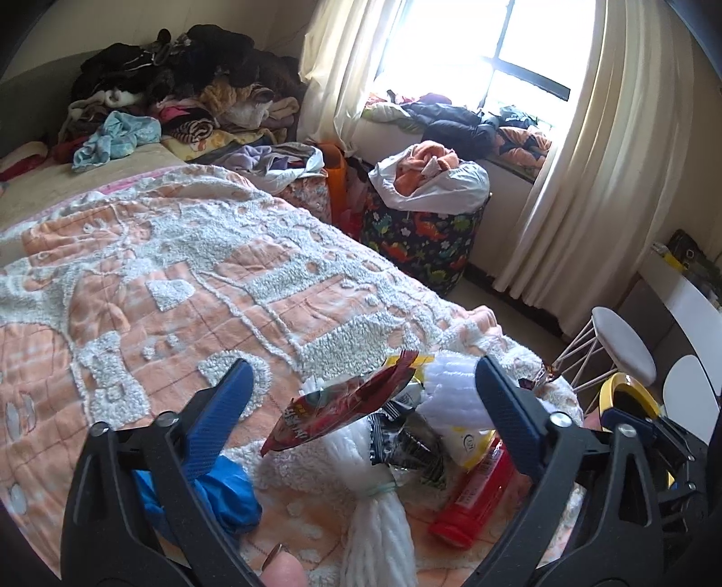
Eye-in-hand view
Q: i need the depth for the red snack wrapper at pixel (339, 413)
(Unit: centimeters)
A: It's about 12.3 centimetres away.
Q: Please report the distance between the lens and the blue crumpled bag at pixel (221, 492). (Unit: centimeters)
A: It's about 9.4 centimetres away.
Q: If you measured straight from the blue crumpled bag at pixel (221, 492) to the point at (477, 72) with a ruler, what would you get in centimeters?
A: 243.1 centimetres or so.
